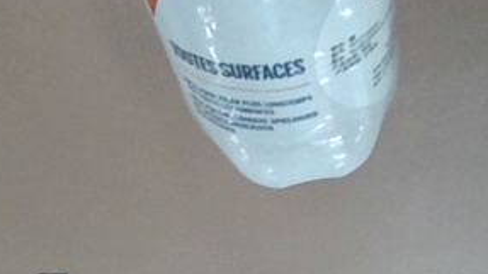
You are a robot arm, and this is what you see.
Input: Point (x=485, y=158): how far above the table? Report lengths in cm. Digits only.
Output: 0.0
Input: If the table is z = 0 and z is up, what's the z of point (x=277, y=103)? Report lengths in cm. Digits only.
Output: 7.3
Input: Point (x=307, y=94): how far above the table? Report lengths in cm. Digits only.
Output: 7.3
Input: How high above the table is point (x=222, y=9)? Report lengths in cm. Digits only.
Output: 7.1
